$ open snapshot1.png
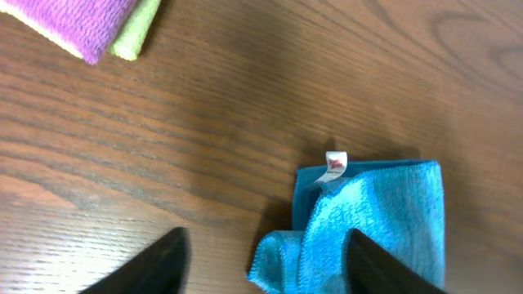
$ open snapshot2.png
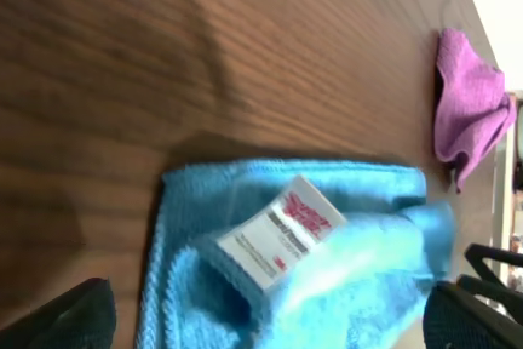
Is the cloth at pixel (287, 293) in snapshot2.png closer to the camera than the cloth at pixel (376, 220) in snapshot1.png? yes
